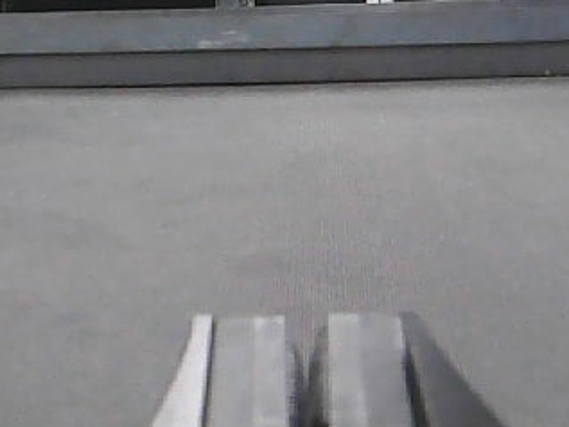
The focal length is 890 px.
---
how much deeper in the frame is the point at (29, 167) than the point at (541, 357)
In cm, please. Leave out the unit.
30.5

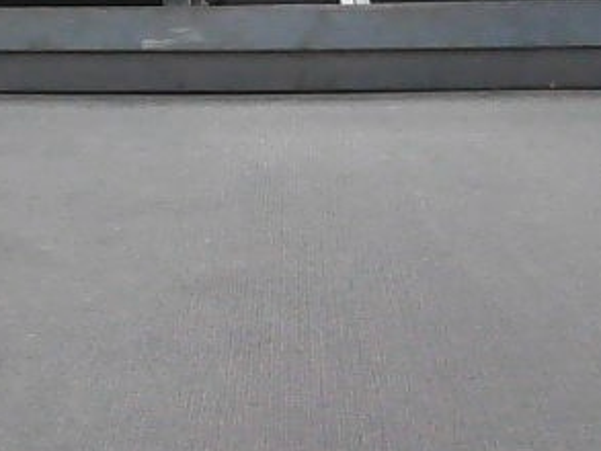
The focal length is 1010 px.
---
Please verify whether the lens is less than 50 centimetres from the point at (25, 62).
No.

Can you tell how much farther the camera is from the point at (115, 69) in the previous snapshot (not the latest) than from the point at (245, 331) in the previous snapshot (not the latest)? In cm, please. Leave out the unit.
88.3

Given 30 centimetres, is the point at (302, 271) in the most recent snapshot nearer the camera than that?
No.

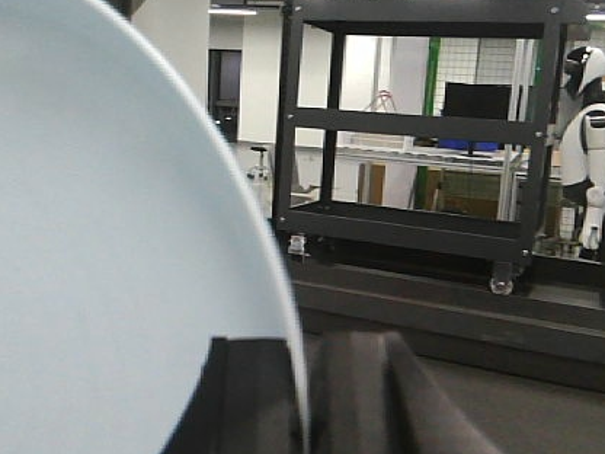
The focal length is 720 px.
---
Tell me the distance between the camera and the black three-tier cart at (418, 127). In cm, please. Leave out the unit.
172.0

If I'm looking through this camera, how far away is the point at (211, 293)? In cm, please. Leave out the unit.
14.3

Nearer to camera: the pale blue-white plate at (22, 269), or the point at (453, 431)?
point at (453, 431)

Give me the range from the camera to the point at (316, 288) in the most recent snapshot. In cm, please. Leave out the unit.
115.8

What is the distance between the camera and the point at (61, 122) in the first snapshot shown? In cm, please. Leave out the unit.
89.2

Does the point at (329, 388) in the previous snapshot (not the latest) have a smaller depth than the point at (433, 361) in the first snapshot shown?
No.

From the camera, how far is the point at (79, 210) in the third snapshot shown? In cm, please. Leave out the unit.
15.3

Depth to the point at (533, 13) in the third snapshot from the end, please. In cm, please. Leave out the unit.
93.6

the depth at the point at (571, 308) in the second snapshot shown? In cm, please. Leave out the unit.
53.5

